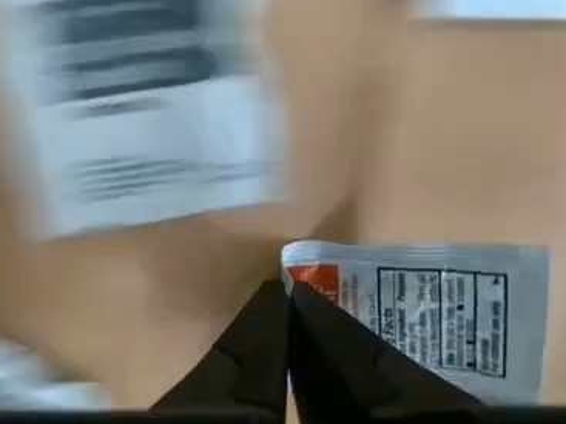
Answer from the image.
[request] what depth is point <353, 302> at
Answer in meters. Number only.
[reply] 0.108
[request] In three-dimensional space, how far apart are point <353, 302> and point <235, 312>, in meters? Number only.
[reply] 0.025
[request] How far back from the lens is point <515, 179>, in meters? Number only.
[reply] 0.108
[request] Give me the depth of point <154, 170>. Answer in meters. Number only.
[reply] 0.094
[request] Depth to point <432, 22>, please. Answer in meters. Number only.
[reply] 0.098
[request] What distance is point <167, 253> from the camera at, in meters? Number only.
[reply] 0.101
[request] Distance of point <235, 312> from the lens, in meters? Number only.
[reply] 0.106
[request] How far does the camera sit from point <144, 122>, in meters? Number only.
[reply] 0.091
